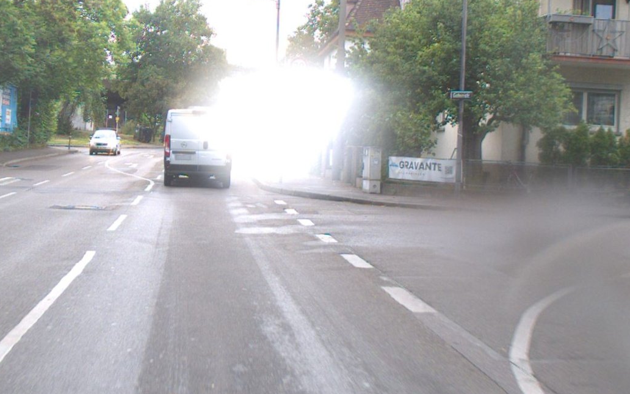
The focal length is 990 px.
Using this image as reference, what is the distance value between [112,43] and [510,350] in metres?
48.5

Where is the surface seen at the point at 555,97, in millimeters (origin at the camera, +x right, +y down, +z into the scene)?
(6496, -2594, 27493)

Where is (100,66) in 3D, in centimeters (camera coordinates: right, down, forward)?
(-1122, -650, 5057)

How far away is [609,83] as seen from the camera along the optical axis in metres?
29.0

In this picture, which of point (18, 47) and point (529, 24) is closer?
point (529, 24)

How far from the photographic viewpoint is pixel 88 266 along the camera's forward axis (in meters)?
11.8

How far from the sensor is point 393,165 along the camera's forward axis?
88.1ft

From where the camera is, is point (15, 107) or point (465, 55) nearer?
point (465, 55)

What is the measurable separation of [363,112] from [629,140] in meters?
10.8

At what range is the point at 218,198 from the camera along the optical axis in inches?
1020

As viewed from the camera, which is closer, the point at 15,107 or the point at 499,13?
the point at 499,13

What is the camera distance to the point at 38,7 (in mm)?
46649

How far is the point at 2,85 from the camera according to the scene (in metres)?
43.9

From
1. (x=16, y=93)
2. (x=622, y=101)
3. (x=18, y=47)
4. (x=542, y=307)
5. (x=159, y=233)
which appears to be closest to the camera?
(x=542, y=307)

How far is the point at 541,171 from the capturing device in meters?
25.3

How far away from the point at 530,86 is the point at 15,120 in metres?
34.4

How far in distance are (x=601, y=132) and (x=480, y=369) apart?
1942cm

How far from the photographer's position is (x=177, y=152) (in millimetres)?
28275

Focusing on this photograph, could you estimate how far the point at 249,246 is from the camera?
47.1 ft

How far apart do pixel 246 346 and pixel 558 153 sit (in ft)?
63.2

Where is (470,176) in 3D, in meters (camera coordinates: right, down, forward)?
(4.06, -0.52, 26.54)

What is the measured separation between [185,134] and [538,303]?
19.5 meters

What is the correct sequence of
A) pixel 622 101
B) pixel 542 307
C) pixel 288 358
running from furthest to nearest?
pixel 622 101 → pixel 542 307 → pixel 288 358
